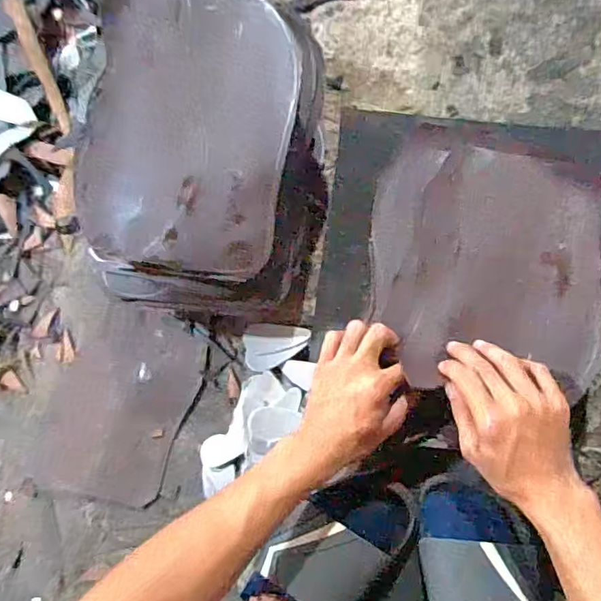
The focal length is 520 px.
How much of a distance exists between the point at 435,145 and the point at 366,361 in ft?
0.769

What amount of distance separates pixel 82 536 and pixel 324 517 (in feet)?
0.912

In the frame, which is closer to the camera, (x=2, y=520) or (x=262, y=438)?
(x=262, y=438)

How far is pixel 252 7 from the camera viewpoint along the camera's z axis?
0.487 meters

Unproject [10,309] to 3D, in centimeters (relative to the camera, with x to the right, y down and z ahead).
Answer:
(-34.6, 1.4, 68.8)

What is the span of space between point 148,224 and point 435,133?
294 mm

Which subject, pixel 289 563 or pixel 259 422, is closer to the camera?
pixel 289 563

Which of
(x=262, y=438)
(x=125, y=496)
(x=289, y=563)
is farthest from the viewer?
(x=125, y=496)

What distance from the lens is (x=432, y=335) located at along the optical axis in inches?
18.78

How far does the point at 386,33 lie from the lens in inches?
23.21

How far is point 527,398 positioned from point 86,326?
488mm

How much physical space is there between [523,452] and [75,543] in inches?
18.86

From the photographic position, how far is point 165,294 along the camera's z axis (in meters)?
0.508

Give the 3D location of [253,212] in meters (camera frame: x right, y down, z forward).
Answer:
(-0.038, -0.076, 0.473)

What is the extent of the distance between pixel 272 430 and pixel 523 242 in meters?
0.310

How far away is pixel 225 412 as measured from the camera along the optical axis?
0.560m

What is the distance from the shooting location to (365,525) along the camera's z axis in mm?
470

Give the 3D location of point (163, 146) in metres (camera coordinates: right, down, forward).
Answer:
(-0.114, -0.132, 0.482)

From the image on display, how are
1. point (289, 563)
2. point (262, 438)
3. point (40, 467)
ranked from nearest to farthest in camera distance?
point (289, 563) < point (262, 438) < point (40, 467)

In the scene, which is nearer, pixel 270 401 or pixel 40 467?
pixel 270 401

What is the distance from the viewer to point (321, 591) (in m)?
0.451

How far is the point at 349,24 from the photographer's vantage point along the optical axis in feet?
1.960

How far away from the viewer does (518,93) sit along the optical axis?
21.49 inches
